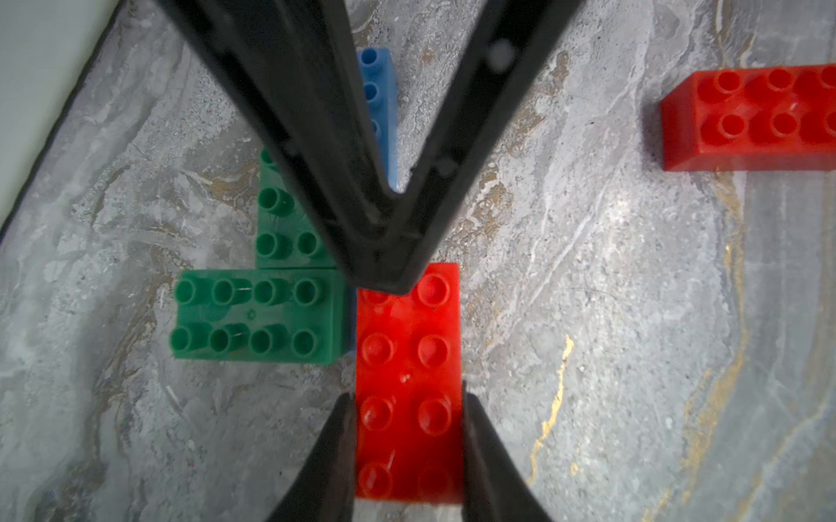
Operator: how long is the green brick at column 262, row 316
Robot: close to 68 mm
